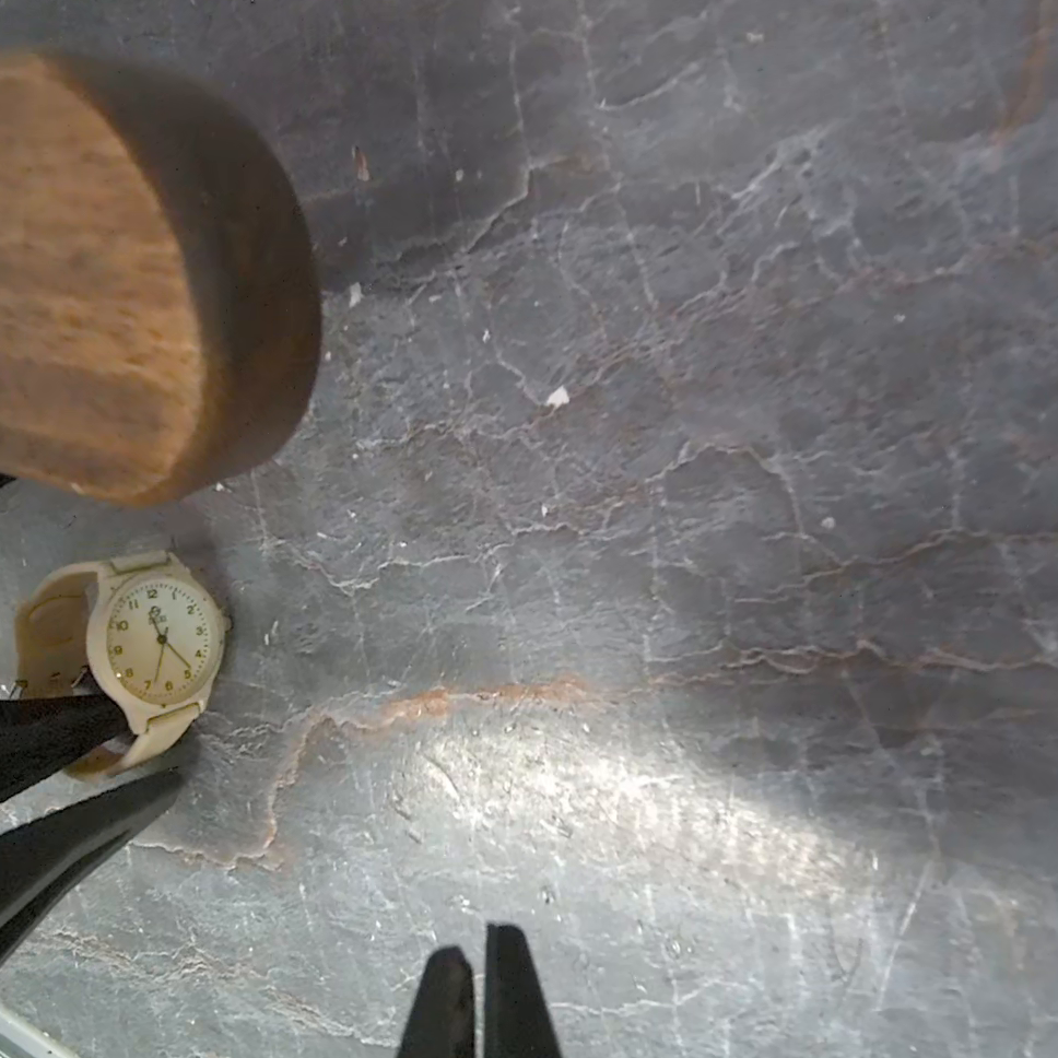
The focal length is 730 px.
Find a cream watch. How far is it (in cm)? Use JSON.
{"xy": [129, 620], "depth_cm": 17.2}
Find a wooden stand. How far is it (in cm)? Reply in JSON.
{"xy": [63, 210], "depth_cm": 8.2}
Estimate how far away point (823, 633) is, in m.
0.131
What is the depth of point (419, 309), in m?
0.158
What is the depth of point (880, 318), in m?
0.122
